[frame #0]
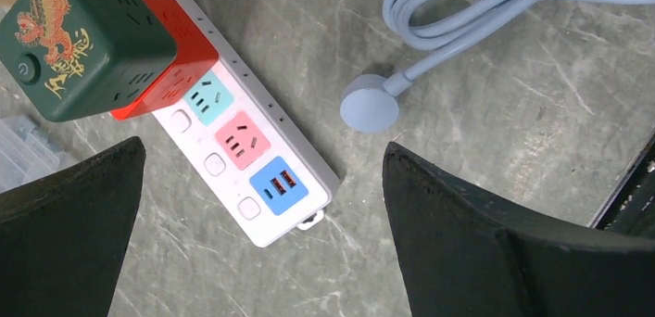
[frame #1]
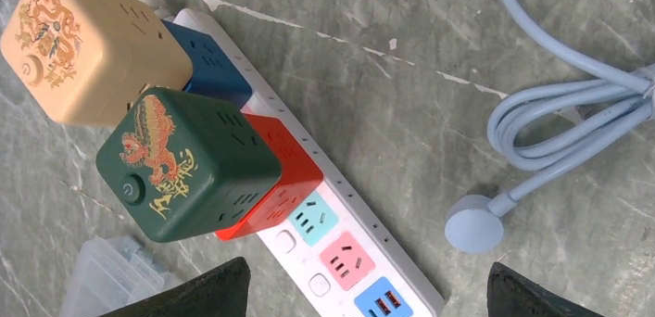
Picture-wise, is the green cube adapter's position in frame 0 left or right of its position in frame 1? Left.
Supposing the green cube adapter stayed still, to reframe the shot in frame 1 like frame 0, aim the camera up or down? Down.
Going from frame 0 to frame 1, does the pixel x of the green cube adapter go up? Yes.
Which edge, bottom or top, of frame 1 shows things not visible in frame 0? Top.
